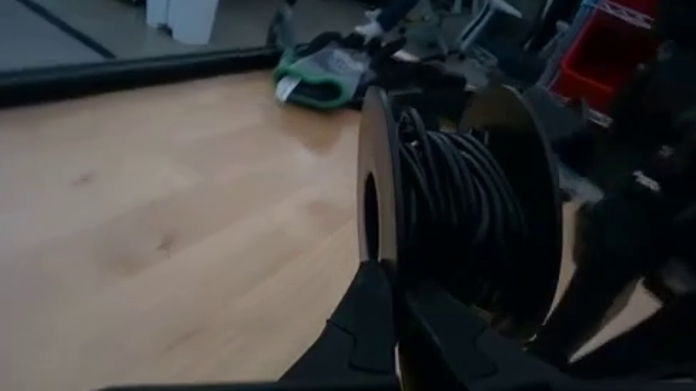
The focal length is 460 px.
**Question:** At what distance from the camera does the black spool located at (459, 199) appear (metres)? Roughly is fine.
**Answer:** about 0.11 m

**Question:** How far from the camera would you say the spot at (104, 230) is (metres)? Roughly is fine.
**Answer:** about 0.25 m

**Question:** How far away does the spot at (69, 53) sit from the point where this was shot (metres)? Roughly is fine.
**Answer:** about 2.16 m

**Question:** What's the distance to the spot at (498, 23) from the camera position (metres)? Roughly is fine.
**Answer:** about 3.02 m

